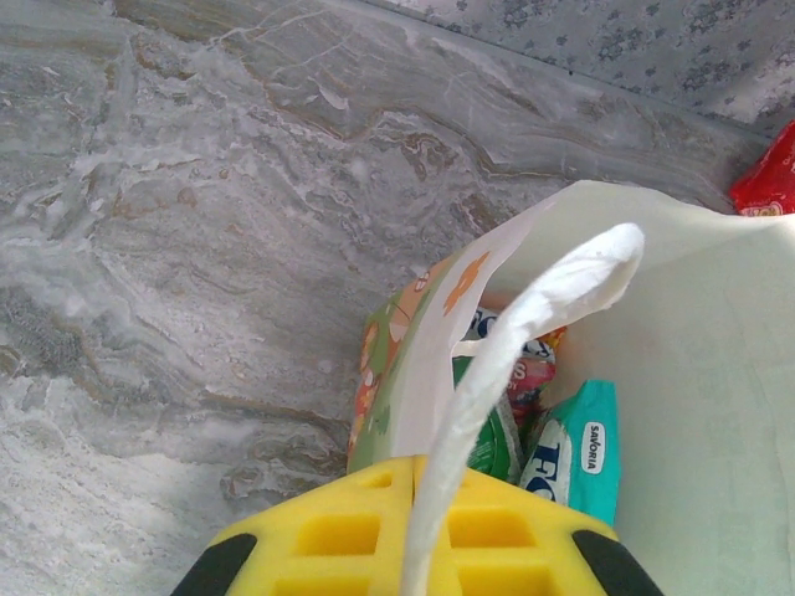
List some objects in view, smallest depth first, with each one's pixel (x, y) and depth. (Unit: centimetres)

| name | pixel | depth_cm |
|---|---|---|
| teal snack packet | [574, 460] | 23.0 |
| green snack packet | [496, 452] | 25.2 |
| red snack packet | [529, 378] | 32.7 |
| red snack packet | [768, 189] | 51.0 |

